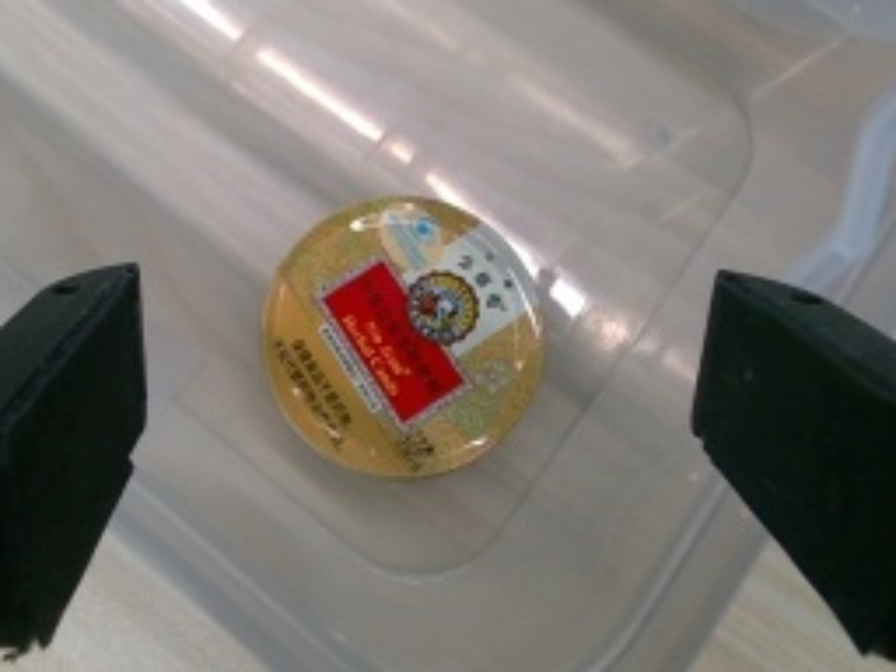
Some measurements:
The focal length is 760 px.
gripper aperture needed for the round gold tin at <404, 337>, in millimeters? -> 68 mm, roughly.
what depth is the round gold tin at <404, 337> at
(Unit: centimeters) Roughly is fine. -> Estimated at 19 cm.
